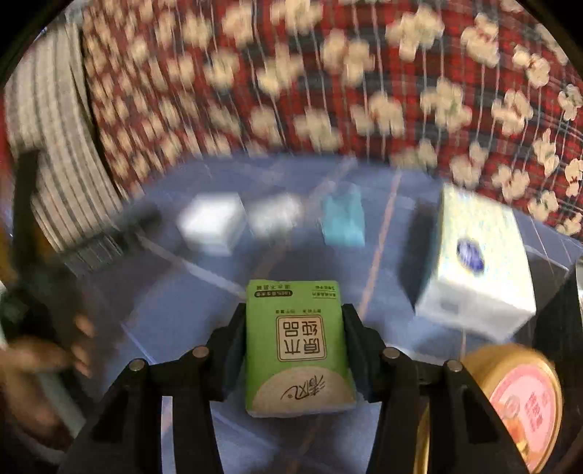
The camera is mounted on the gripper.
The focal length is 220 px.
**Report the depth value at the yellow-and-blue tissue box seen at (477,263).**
The depth is 11.3 centimeters.

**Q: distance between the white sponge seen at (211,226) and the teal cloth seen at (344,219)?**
Straight line: 13.0 centimeters.

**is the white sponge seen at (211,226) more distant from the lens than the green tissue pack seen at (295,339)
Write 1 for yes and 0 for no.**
1

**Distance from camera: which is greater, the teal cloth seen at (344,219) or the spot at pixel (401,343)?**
I'd go with the teal cloth seen at (344,219).

